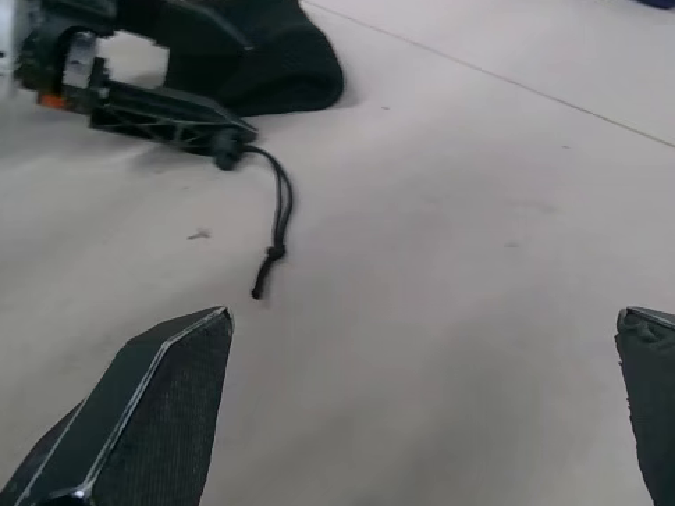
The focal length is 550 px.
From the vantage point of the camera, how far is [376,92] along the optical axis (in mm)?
322

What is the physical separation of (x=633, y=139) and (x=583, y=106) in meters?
0.038

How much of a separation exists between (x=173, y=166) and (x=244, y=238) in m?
0.068

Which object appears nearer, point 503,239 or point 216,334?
point 216,334

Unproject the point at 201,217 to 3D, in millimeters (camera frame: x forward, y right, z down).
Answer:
(245, -59, -15)

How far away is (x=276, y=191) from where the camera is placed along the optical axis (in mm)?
256

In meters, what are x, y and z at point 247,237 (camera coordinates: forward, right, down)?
(0.234, -0.038, -0.007)

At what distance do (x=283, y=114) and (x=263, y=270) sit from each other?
12.2 centimetres

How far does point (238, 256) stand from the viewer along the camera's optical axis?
0.739 ft

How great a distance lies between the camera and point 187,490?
0.251 feet

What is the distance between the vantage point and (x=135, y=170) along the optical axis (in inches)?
10.72

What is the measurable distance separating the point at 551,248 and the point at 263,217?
12.3cm

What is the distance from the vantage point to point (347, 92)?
0.323 meters

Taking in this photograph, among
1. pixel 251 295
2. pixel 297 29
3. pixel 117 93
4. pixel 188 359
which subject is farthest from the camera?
pixel 297 29

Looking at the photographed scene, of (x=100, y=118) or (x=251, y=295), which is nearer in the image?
(x=251, y=295)

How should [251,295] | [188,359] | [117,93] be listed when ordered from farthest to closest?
[117,93]
[251,295]
[188,359]

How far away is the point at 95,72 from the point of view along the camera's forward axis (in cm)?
26.0

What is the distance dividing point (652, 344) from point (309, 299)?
13.5 cm

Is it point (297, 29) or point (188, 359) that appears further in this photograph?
point (297, 29)

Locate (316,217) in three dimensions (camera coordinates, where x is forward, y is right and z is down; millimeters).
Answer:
(241, -9, -15)

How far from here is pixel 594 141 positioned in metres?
0.279

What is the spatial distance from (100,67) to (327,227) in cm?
13.3

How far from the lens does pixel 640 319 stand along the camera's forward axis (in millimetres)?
91
